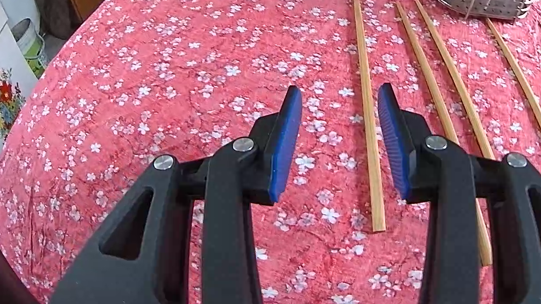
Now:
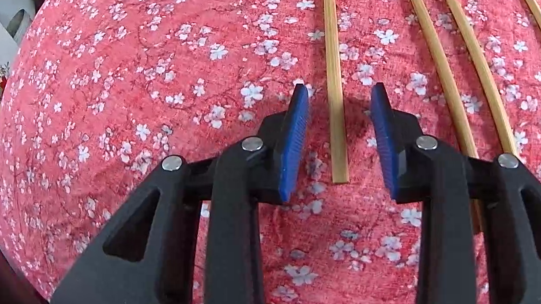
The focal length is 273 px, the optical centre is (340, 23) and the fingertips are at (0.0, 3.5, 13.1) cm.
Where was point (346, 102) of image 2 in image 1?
[381, 171]
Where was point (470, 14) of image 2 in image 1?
[476, 103]
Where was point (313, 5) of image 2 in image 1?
[353, 93]
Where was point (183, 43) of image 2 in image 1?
[238, 114]
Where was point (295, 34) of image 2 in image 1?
[339, 117]
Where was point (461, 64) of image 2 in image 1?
[468, 143]
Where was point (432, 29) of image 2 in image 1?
[447, 115]
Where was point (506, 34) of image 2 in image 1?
[504, 117]
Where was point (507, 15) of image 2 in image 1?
[506, 102]
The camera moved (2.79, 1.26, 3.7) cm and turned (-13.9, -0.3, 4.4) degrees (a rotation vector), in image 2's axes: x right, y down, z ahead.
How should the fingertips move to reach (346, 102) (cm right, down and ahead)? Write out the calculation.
Match in image 1: (381, 171)
Lens distortion: too large to triangulate
Depth ≈ 12.4 cm
Right of the camera = (x − centre x) × depth / focal length = (346 − 340) × 12.4 / 273 = 0.3 cm
Down from the camera = (y − centre y) × depth / focal length = (102 − 23) × 12.4 / 273 = 3.6 cm
Offset = (right, down, depth) − fingertips = (0.3, 3.6, 12.4) − (0.0, 3.5, 13.1) = (0.3, 0.1, -0.7) cm
Between the fingers? yes
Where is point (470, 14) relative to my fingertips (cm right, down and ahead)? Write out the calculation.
Match in image 1: (476, 103)
Lens distortion: too large to triangulate
Depth ≈ 16.0 cm
Right of the camera ≈ 8.3 cm
Down from the camera ≈ -0.6 cm
Offset = (right, down, depth) − fingertips = (8.3, -0.6, 16.0) − (0.0, 3.5, 13.1) = (8.3, -4.1, 2.9) cm
Between the fingers? no
